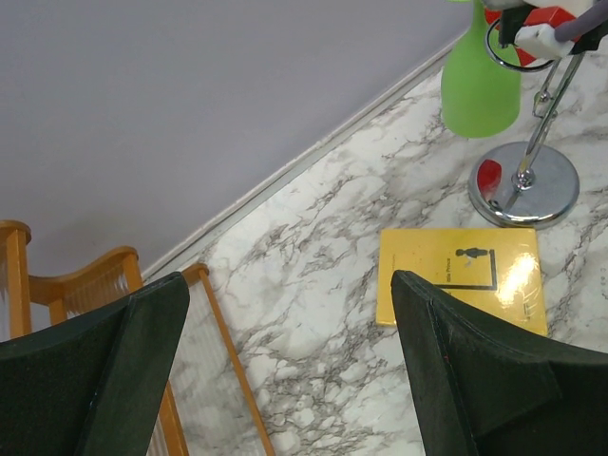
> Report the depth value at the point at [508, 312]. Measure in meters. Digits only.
0.486
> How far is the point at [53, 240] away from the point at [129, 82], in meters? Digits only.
0.277
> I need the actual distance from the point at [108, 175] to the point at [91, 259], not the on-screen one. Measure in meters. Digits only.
0.175
